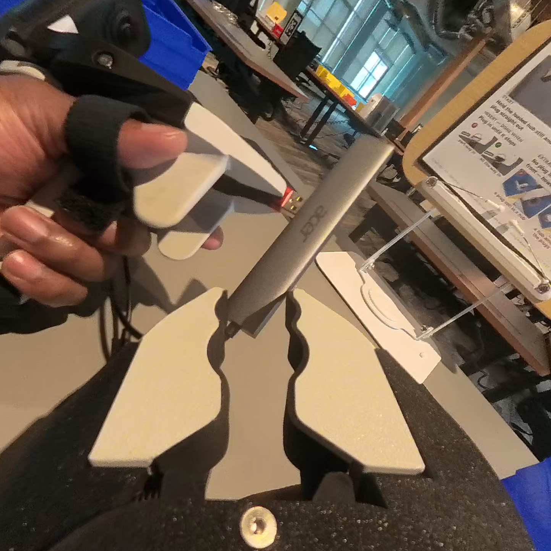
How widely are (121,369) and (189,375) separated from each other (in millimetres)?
19

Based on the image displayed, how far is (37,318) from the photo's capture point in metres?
0.171

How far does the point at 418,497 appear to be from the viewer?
0.175 ft

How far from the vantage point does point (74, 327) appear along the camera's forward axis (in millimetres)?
181

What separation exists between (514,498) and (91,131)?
39.0 centimetres

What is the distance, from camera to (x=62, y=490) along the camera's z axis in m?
0.050

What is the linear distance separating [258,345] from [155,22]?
41.0cm

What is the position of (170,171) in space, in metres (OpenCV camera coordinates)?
(-0.048, -0.046, 0.144)

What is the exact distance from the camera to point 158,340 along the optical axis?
89mm

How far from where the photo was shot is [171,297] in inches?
9.62

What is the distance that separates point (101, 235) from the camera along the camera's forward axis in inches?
5.78

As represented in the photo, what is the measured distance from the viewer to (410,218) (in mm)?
1765

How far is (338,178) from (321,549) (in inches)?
6.19

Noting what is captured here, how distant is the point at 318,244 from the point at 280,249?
1.8 cm

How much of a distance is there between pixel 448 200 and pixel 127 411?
475mm

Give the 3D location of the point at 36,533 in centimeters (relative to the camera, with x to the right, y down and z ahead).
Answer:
(-3.9, 4.2, 4.4)

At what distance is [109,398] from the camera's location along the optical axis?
69mm

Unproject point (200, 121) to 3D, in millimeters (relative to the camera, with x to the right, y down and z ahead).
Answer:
(-34, -67, 144)
